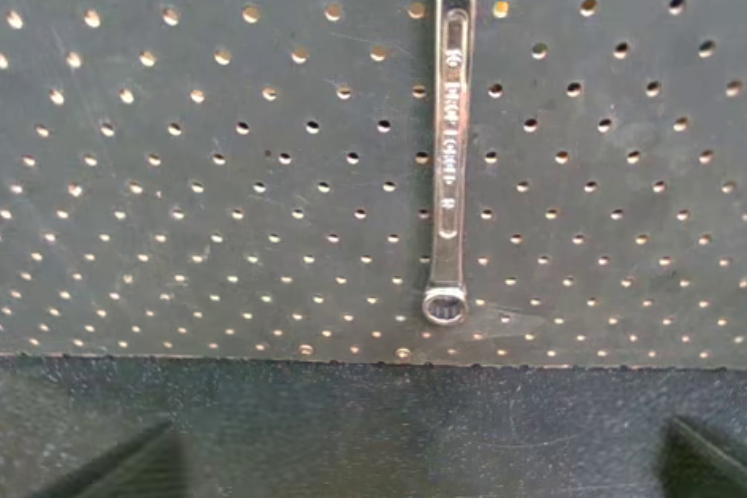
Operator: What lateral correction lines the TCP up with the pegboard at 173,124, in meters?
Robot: Left by 0.096 m.
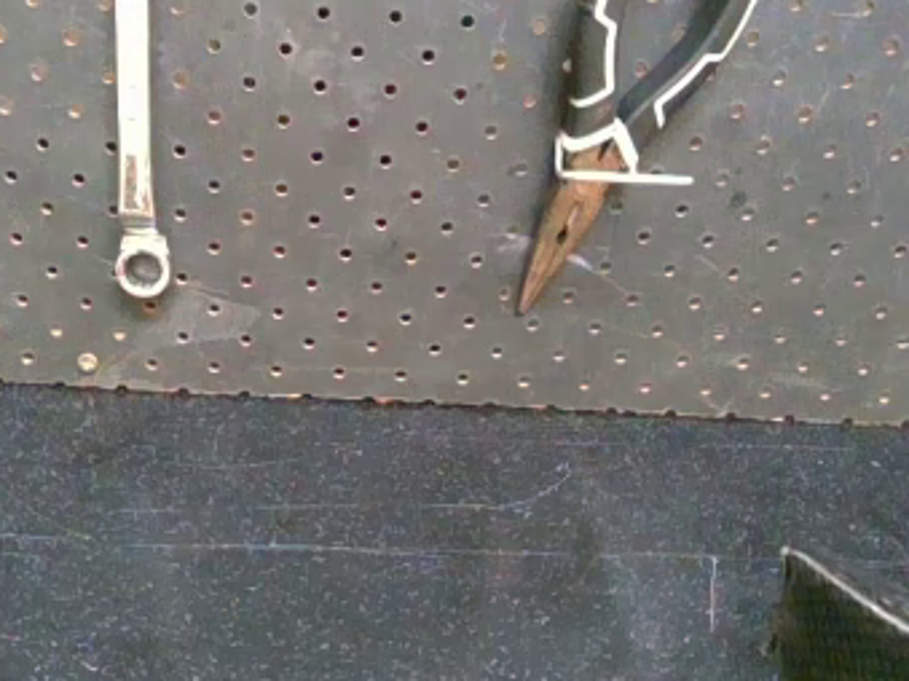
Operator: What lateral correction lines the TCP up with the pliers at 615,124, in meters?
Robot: Right by 0.087 m.
